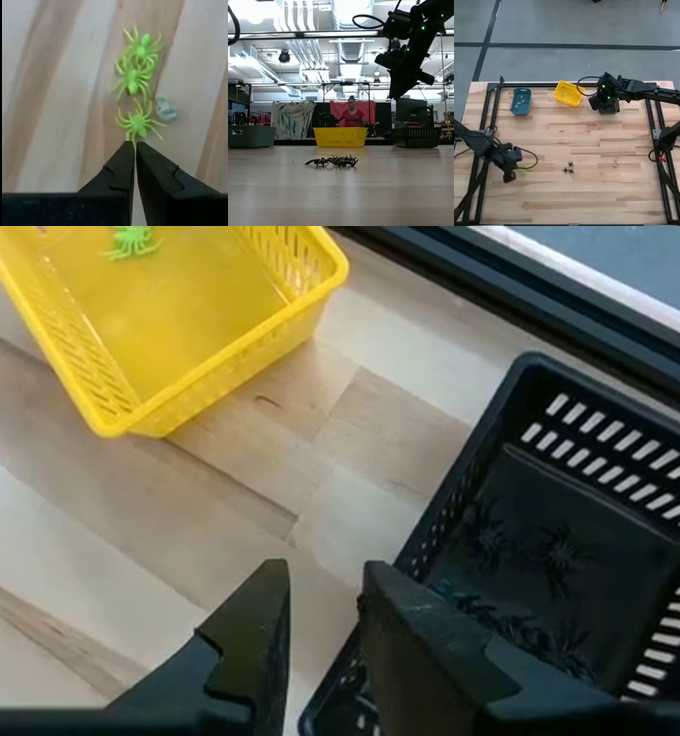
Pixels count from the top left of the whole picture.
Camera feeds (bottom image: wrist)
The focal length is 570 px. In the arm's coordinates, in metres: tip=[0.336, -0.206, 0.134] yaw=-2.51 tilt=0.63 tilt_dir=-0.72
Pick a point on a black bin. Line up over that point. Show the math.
Black bin: at (567, 563)
Where the gripper would land: (359, 620)
Offset right in the picture ~ 0.085 m
Offset up in the picture ~ 0.022 m
Picture right, in the arm's axes = (cos(yaw), sin(yaw)) = (cos(-2.51), sin(-2.51)) = (-0.807, -0.590)
Picture up, in the arm's axes = (-sin(yaw), cos(yaw)) = (0.590, -0.807)
Move = offset right * picture right + offset up * picture up = 0.085 * (-0.807, -0.590) + 0.022 * (0.590, -0.807) = (-0.056, -0.068) m
Goal = tip + move = (0.336, -0.206) + (-0.056, -0.068) = (0.280, -0.274) m
Distance to move = sqrt((-0.056)**2 + (-0.068)**2) = 0.088 m
Lined up before the move (within 0.02 m)? 0.088 >= 0.02, so no
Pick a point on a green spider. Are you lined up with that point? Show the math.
Green spider: at (133, 235)
Where the gripper would land: (359, 620)
Offset right in the picture ~ -0.104 m
Offset up in the picture ~ 0.186 m
Picture right, in the arm's axes = (cos(yaw), sin(yaw)) = (cos(-2.51), sin(-2.51)) = (-0.807, -0.590)
Picture up, in the arm's axes = (-sin(yaw), cos(yaw)) = (0.590, -0.807)
Move = offset right * picture right + offset up * picture up = -0.104 * (-0.807, -0.590) + 0.186 * (0.590, -0.807) = (0.194, -0.089) m
Goal = tip + move = (0.336, -0.206) + (0.194, -0.089) = (0.530, -0.295) m
Distance to move = sqrt(0.194**2 + (-0.089)**2) = 0.213 m
Lined up (within 0.02 m)? 0.213 >= 0.02, so no
